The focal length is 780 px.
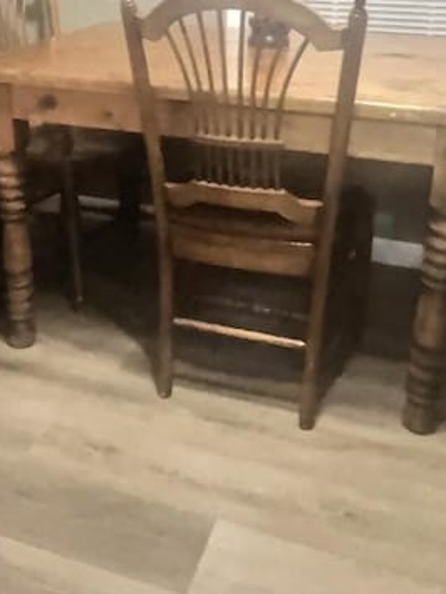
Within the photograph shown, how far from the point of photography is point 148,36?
153 centimetres

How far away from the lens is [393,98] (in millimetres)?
1618

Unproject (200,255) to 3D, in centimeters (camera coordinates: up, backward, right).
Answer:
(10, -185, -5)

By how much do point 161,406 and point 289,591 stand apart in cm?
60

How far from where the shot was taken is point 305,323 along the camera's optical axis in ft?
7.21

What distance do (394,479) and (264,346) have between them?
571mm

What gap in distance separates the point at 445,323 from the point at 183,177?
73cm

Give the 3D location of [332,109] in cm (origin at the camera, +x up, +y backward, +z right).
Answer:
(39, -159, 23)

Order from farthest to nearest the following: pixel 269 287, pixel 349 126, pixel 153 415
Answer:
1. pixel 269 287
2. pixel 153 415
3. pixel 349 126

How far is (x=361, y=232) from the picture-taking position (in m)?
2.09

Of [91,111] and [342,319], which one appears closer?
[91,111]

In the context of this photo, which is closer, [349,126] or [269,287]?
[349,126]

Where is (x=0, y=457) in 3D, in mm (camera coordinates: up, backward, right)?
(-353, -1839, -508)

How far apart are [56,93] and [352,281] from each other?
38.9 inches

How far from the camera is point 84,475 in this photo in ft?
5.91

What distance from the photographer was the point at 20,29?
8.31 ft

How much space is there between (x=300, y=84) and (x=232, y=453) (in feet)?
2.81

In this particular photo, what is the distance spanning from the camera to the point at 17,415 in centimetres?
197

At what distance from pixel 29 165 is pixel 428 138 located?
117cm

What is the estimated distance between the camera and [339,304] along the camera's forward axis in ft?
7.62

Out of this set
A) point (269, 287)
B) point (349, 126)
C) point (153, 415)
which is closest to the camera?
point (349, 126)

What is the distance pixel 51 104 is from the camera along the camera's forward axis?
1834mm

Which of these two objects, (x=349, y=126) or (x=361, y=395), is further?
(x=361, y=395)
